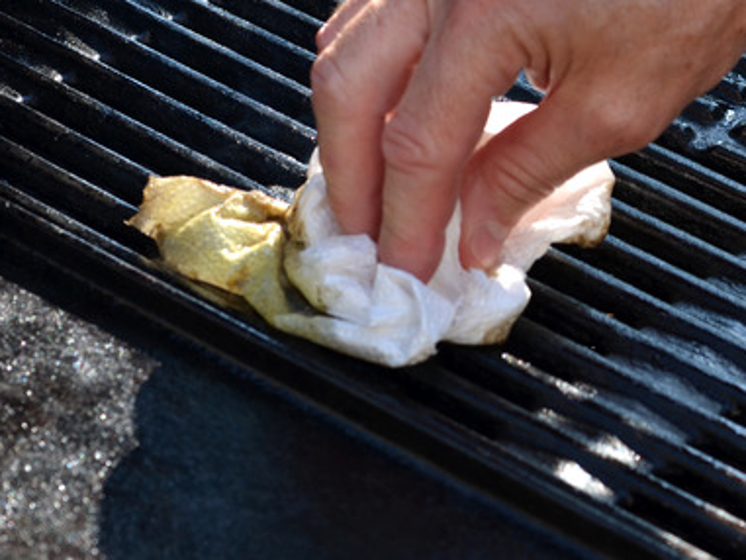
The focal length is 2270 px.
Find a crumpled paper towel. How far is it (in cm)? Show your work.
Position in the image: (349, 267)
Edge pixels: (130, 224), (600, 239)
Span in the image = √((600 − 130)² + (239 − 224)²) = 470 px
Real span ≈ 14.0 cm
Depth = focal length × real span ÷ span in the image = 2270 × 14.0 ÷ 470 = 67.6 cm
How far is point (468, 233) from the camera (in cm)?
67.4
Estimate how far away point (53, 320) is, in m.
0.670
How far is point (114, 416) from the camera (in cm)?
64.7
